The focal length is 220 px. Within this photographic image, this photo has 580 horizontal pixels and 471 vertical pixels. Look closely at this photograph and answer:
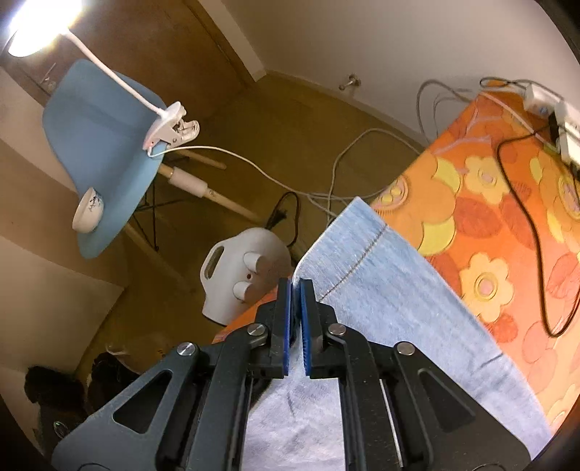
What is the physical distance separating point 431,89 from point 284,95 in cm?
71.9

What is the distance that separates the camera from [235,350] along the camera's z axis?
6.7 centimetres

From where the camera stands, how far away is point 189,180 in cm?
49.5

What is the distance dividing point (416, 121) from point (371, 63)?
0.658 feet

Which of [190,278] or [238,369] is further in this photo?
[190,278]

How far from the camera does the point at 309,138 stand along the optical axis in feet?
2.424

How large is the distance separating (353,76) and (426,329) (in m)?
0.702

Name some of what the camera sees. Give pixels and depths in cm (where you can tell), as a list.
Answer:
- blue chair [98, 156]
- orange flowered tablecloth [489, 225]
- white heater [243, 275]: 39.4 cm
- clip lamp [170, 130]: 30.8 cm
- light blue denim pants [395, 312]

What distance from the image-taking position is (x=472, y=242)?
16.4 centimetres

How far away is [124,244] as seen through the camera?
1032mm

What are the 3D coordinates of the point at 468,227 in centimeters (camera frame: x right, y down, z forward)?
(17.6, -0.4, 17.1)

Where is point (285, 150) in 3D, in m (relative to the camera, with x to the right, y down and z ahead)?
(-0.015, -0.286, 0.757)

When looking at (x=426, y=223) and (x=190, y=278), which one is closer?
(x=426, y=223)

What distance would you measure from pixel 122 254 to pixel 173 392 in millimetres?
1321

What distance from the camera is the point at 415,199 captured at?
0.204m

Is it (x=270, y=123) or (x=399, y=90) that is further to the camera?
(x=270, y=123)

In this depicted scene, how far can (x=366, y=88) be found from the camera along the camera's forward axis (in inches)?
22.19

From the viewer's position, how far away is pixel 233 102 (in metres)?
1.048
